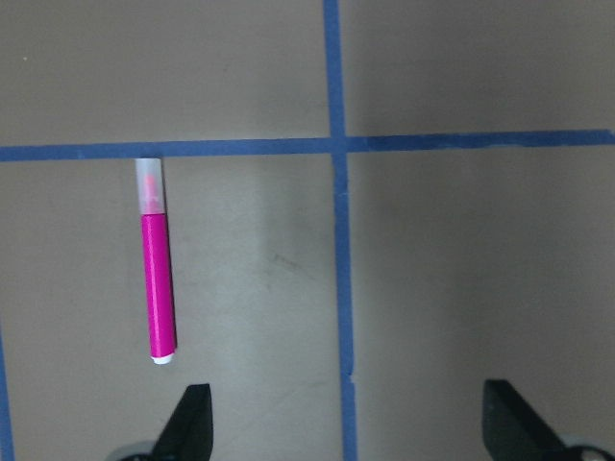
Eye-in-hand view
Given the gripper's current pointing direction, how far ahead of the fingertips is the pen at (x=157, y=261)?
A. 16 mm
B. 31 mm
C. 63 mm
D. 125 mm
D
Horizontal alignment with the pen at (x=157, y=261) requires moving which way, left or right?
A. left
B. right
A
